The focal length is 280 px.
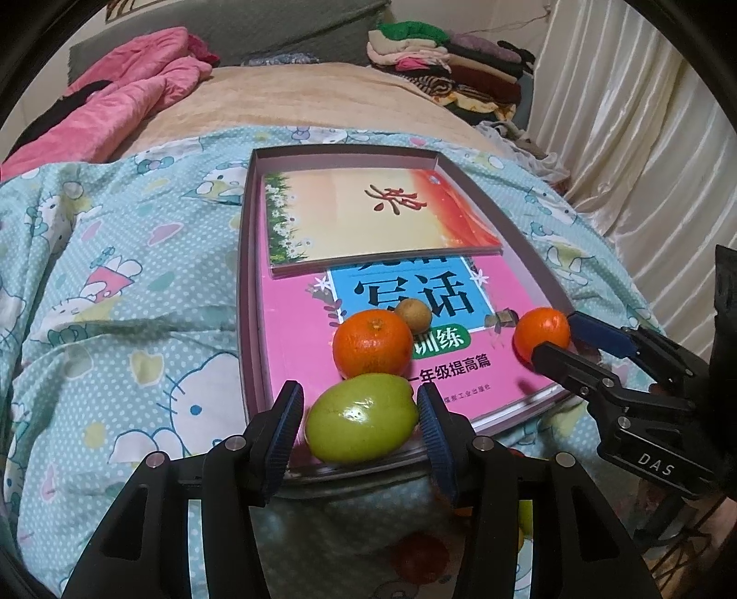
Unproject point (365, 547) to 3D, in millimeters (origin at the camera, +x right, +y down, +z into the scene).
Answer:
(1, 110, 102)

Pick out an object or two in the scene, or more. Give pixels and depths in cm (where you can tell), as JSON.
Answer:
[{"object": "pink book", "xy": [295, 350], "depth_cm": 15.9}, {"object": "mauve tray", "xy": [251, 258], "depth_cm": 18.2}, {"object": "Hello Kitty sheet", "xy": [115, 300]}, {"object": "green fruit", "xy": [360, 417], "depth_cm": 10.3}, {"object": "small brown fruit", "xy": [413, 314], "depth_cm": 16.2}]

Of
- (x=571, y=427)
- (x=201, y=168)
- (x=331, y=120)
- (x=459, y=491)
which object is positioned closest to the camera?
(x=459, y=491)

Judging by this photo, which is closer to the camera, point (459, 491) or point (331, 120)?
point (459, 491)

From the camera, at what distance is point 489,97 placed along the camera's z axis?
3.766ft

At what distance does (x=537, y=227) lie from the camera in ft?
0.907

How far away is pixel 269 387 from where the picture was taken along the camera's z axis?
14.2 centimetres

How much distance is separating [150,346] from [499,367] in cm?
22.6

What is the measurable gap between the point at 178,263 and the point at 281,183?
0.415ft

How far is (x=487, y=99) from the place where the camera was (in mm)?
1152

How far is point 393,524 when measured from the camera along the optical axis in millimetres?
112

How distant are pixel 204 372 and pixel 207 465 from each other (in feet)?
0.301

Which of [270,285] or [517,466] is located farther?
[270,285]

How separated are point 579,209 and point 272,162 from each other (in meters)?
1.446

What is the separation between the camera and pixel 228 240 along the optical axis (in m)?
0.193

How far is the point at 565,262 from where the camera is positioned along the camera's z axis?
0.251 meters

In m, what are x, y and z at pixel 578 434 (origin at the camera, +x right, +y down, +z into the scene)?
(0.161, 0.089, 0.152)

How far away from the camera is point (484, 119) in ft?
3.944
